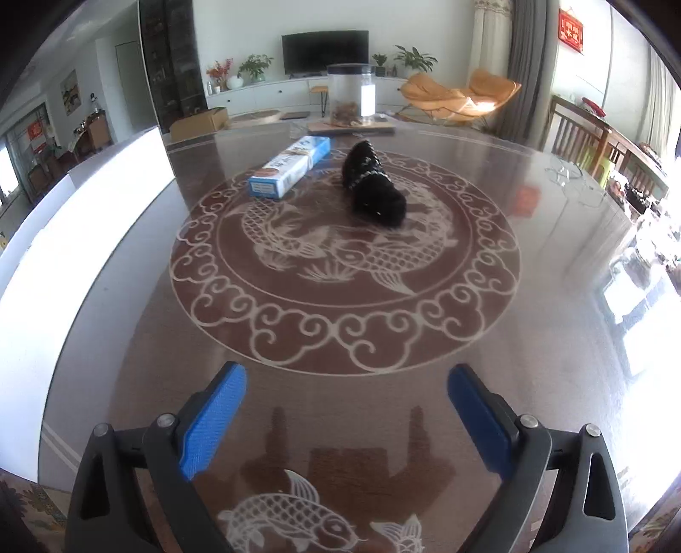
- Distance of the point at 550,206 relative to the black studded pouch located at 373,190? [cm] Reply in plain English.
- Between the black studded pouch located at 373,190 and the point at 550,206, the distance is 28.6 cm.
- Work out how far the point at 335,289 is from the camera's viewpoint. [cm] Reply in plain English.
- The point at 335,289 lies at roughly 19.1 cm from the camera.
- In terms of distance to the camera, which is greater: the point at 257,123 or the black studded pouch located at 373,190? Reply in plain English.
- Comparing the point at 257,123 with the black studded pouch located at 373,190, the object at greater depth is the point at 257,123.
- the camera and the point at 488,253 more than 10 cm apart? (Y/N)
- Y
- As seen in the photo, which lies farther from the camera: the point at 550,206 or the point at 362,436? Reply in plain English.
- In terms of distance to the camera, between the point at 550,206 and the point at 362,436 the larger belongs to the point at 550,206.
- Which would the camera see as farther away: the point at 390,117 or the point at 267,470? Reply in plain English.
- Comparing how far the point at 390,117 and the point at 267,470 are from the camera, the farther is the point at 390,117.
